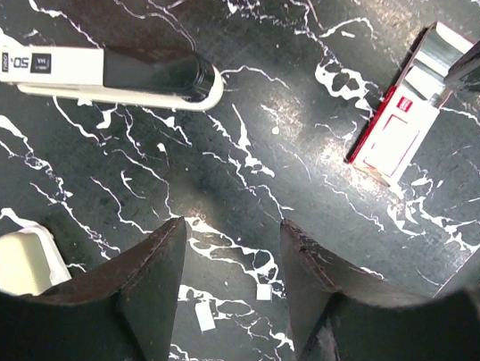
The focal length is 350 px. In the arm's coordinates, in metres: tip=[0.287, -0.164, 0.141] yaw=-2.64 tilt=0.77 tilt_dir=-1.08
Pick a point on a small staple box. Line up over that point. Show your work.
Small staple box: pixel (400, 128)
Going straight down, the gripper lands at: (230, 189)
Error right in the image ≈ 0.129 m
Error up in the image ≈ 0.049 m
Image right, in the arm's axes = (cos(yaw), sin(yaw)) = (cos(-2.64), sin(-2.64)) = (-0.877, -0.481)
Image up, in the arm's axes = (-sin(yaw), cos(yaw)) = (0.481, -0.877)
Move = error right × image right + error up × image up = 0.129 × (-0.877, -0.481) + 0.049 × (0.481, -0.877) = (-0.090, -0.105) m
Target = tip + move = (0.287, -0.164) + (-0.090, -0.105) = (0.197, -0.269) m
Distance to move = √((-0.090)² + (-0.105)²) = 0.138 m
Lined up to begin with (within 0.02 m)? 0.138 ≥ 0.02, so no
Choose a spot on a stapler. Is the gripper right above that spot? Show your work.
Stapler: pixel (111, 74)
Going straight down, the gripper lands at: (230, 189)
Error right in the image ≈ -0.075 m
Error up in the image ≈ 0.077 m
Image right, in the arm's axes = (cos(yaw), sin(yaw)) = (cos(-2.64), sin(-2.64)) = (-0.877, -0.481)
Image up, in the arm's axes = (-sin(yaw), cos(yaw)) = (0.481, -0.877)
Move = error right × image right + error up × image up = -0.075 × (-0.877, -0.481) + 0.077 × (0.481, -0.877) = (0.103, -0.031) m
Target = tip + move = (0.287, -0.164) + (0.103, -0.031) = (0.390, -0.195) m
Distance to move = √(0.103² + (-0.031)²) = 0.108 m
Lined up (within 0.02 m)? 0.108 ≥ 0.02, so no
